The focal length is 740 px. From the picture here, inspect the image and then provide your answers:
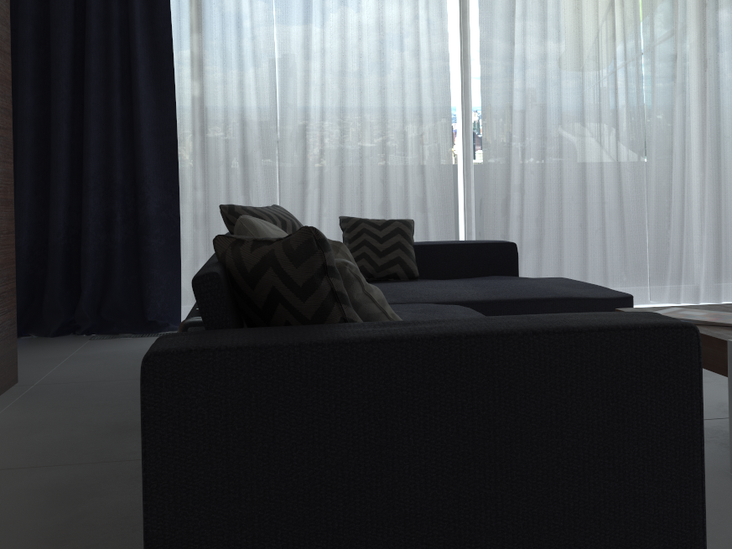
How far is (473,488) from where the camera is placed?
1.34 metres

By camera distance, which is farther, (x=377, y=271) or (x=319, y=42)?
(x=319, y=42)

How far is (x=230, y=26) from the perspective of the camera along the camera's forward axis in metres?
4.44

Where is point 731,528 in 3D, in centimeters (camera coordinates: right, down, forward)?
(80, 55, 169)

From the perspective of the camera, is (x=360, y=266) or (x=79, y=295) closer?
(x=360, y=266)

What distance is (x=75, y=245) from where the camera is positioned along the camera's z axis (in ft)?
14.4

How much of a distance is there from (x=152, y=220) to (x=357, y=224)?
129 cm

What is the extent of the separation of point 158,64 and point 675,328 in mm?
3710

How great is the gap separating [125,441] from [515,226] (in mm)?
3033

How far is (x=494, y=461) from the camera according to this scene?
1.34 meters

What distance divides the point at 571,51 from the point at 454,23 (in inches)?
30.9

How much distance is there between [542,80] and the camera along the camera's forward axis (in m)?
4.64

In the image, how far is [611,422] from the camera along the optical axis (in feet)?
4.48

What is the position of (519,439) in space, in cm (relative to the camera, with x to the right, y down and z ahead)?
(27, 29, 134)

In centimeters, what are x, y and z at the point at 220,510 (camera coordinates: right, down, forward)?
(-24, 39, 127)

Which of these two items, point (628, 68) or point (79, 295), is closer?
point (79, 295)

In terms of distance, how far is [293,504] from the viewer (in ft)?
4.24

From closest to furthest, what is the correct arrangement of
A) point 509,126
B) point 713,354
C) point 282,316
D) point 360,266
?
point 282,316
point 713,354
point 360,266
point 509,126

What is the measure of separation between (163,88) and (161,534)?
3.54 meters

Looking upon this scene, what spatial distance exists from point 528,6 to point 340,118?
1446 millimetres

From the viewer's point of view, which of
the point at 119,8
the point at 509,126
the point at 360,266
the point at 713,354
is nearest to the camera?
the point at 713,354

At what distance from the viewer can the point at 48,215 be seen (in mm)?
4319

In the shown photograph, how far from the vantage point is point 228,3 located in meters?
4.42
